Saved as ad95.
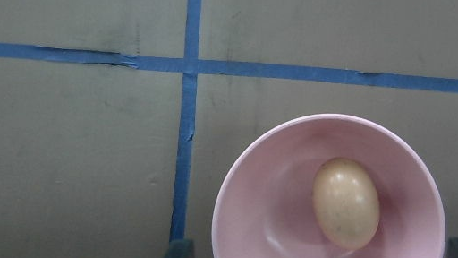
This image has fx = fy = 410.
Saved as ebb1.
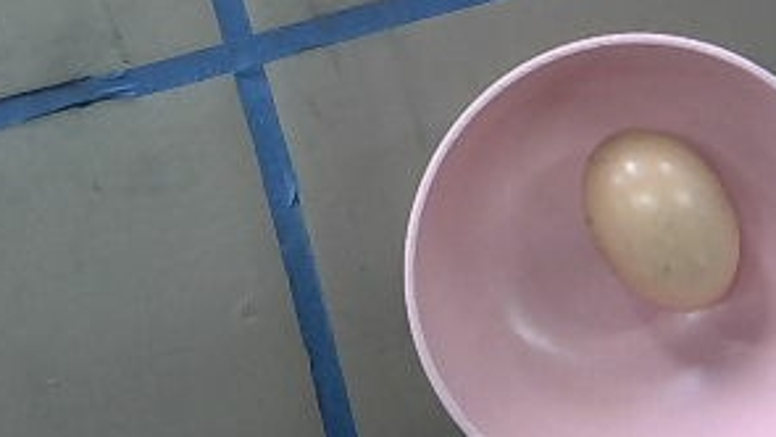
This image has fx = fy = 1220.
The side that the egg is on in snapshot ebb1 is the right.
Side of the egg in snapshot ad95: right.
